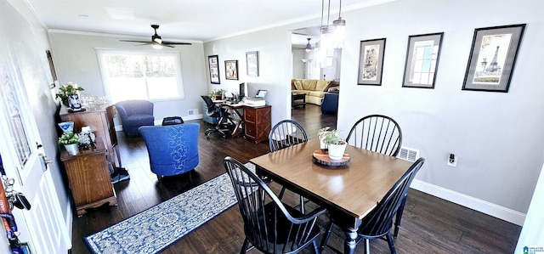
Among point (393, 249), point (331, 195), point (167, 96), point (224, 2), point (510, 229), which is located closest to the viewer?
point (331, 195)

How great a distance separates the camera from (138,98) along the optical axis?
6000 mm

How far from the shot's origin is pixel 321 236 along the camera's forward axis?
2115 mm

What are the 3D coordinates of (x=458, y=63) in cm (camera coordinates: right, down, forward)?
(191, -65, 233)

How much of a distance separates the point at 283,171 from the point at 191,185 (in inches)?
69.3

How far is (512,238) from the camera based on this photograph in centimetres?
204

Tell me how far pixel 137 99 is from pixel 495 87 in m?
6.66

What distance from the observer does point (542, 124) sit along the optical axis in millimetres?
2004

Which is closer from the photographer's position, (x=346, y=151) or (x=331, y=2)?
(x=346, y=151)

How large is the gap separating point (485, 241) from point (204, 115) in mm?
6187

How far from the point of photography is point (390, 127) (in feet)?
9.77

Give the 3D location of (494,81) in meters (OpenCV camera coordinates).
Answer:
(2.11, -0.43, 2.16)

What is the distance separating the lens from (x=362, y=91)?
10.4 ft

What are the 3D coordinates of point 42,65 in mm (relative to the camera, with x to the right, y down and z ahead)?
(-3012, -805, 2992)

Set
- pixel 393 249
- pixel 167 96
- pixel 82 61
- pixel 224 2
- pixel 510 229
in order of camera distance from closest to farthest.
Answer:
pixel 393 249
pixel 510 229
pixel 224 2
pixel 82 61
pixel 167 96

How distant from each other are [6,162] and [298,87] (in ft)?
30.6

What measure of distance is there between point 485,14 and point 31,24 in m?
5.12

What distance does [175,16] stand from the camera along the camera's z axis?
3525mm

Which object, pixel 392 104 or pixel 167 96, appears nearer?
pixel 392 104

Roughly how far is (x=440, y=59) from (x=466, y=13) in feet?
1.47

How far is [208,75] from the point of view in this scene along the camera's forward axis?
6824 millimetres

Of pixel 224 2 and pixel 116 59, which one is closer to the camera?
pixel 224 2

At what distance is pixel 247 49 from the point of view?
5059 mm
